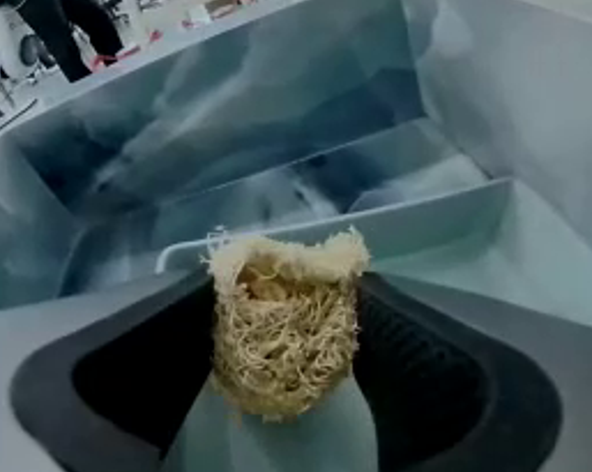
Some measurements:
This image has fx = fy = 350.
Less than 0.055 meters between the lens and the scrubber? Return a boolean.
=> false
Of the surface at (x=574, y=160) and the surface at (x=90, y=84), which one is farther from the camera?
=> The surface at (x=90, y=84) is further away.
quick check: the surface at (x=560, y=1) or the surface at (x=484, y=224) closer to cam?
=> The closer one is the surface at (x=560, y=1).
